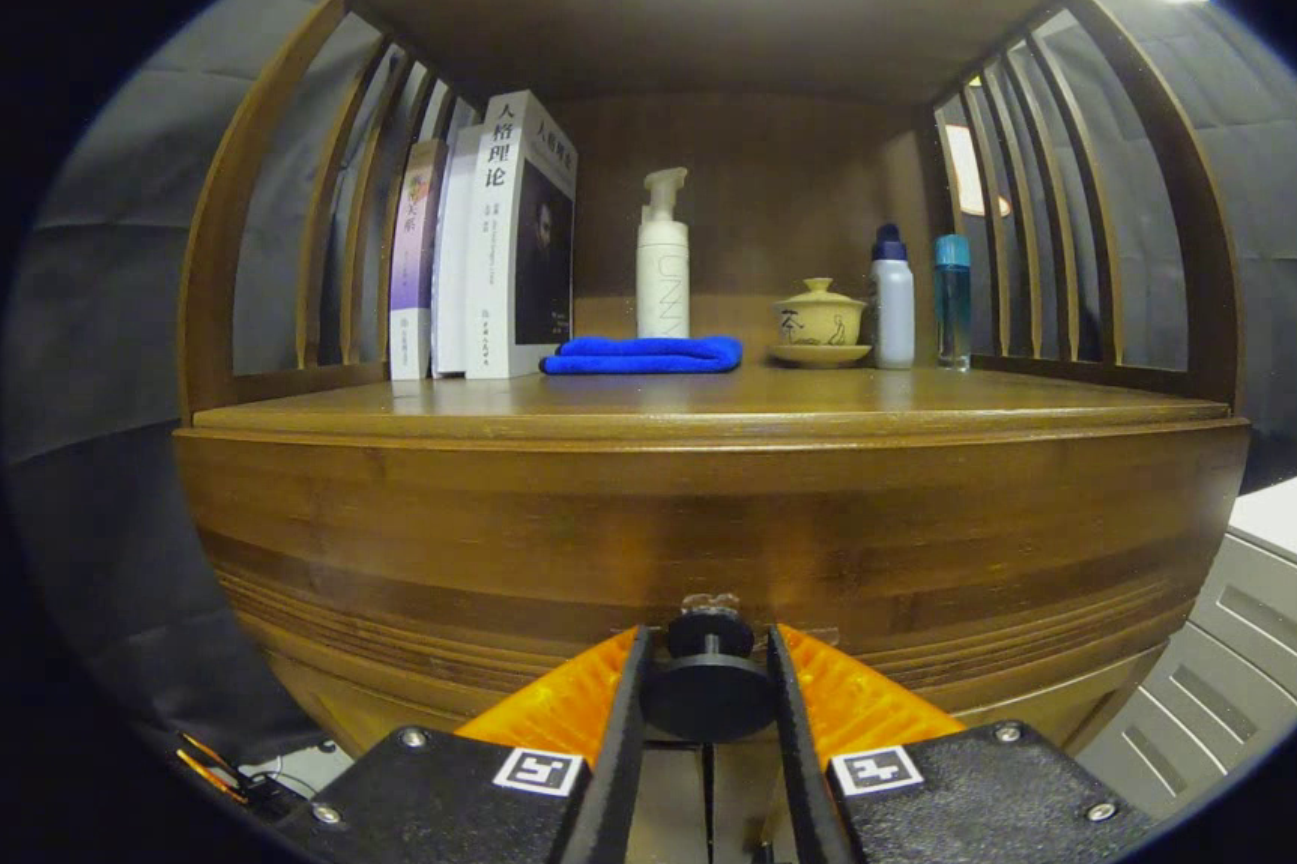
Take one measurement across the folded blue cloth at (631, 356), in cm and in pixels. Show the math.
Real size ≈ 13.8 cm
Endpoints: (550, 356), (741, 356)
Apparent size = 741 - 550 = 191 px
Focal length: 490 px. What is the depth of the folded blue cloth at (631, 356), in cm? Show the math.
Distance = focal length × real size / apparent size = 490 × 13.8 / 191 = 35.4 cm
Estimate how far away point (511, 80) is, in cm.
35.9
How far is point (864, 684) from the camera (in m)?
0.10
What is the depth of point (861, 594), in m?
0.15
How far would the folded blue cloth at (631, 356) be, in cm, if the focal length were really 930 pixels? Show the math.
Distance = focal length × real size / apparent size = 930 × 13.8 / 191 = 67.2 cm
